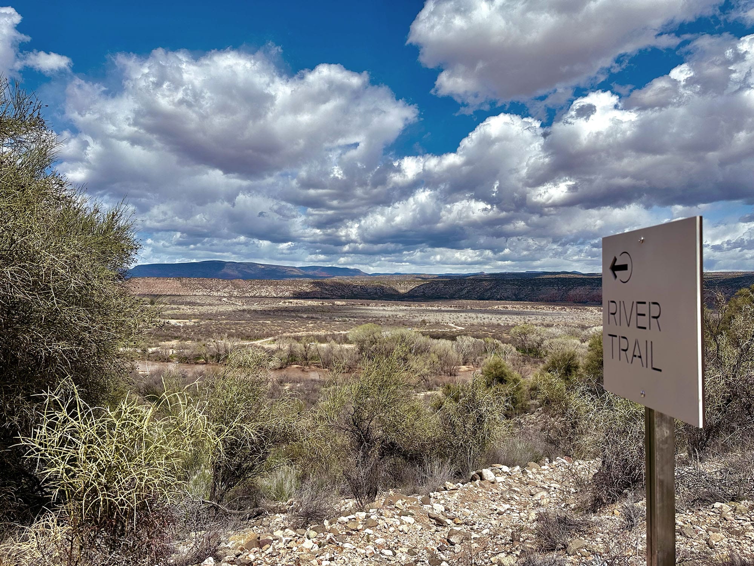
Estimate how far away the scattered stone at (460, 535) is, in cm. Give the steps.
Opposite edges: (447, 536), (471, 536)
Physical span ~ 30.1 cm
Span in the image = 471 - 447 = 24 px
Focal length ~ 420 px
Distance from the camera = focal length * physical span / span in the image = 420 * 30.1 / 24 = 526.8 cm
